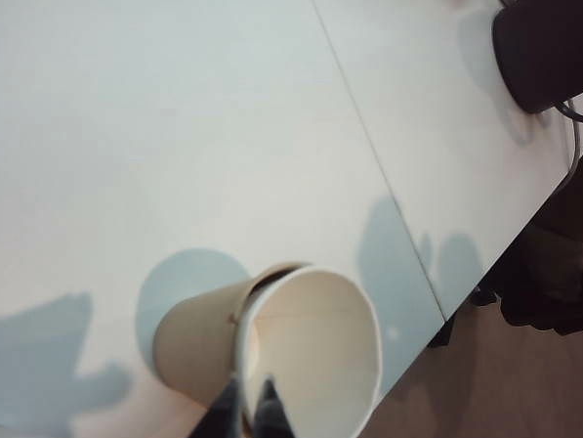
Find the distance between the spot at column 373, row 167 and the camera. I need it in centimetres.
38.3

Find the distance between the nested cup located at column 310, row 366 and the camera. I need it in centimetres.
21.5

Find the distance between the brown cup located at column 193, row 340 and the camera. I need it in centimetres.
19.8

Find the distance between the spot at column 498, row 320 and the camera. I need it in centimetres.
184.4

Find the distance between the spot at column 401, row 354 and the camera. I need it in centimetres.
36.4

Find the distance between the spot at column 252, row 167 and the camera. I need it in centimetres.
30.0

